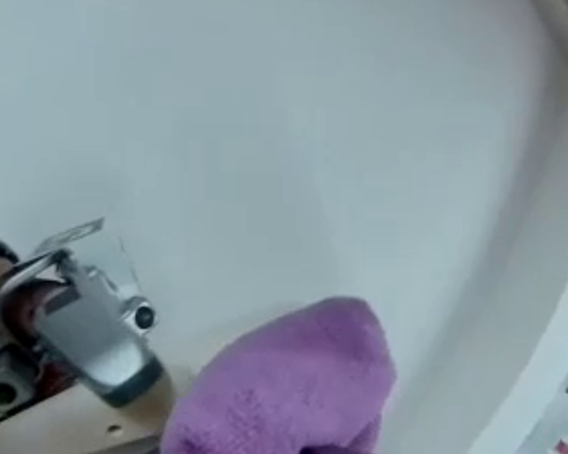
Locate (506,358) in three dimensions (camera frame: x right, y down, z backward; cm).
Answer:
(75.2, 39.3, -85.6)

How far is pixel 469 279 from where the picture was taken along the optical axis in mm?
978

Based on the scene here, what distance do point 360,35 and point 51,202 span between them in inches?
31.54

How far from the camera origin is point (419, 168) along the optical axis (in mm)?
832

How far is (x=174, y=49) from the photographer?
0.582 metres

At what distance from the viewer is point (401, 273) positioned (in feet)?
2.809

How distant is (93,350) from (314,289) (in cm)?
69.3

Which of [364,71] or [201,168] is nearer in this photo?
[201,168]

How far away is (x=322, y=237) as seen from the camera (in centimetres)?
74.7

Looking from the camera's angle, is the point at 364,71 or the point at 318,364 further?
the point at 364,71

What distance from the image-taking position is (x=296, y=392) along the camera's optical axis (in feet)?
0.267

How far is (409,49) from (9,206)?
102.4cm

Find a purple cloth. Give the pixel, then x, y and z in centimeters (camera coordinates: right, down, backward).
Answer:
[255, 432], at (-0.6, 5.5, -7.0)

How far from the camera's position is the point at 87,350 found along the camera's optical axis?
90 millimetres

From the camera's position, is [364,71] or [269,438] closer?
[269,438]

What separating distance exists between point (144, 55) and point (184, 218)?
349 mm

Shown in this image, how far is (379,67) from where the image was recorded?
0.754 m

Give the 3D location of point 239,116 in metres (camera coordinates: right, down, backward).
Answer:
(-0.089, -0.237, -0.644)
